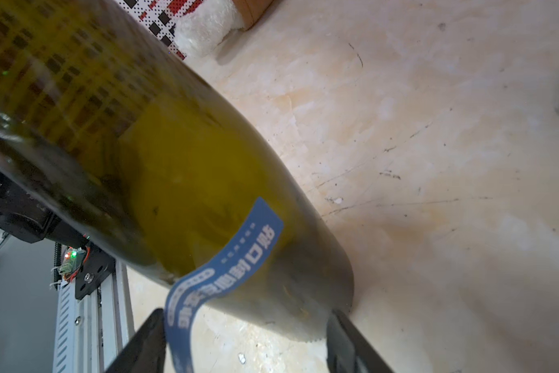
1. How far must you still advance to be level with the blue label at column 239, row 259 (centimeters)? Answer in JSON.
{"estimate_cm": 0.9}
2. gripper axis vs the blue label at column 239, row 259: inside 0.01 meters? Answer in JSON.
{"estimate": false}
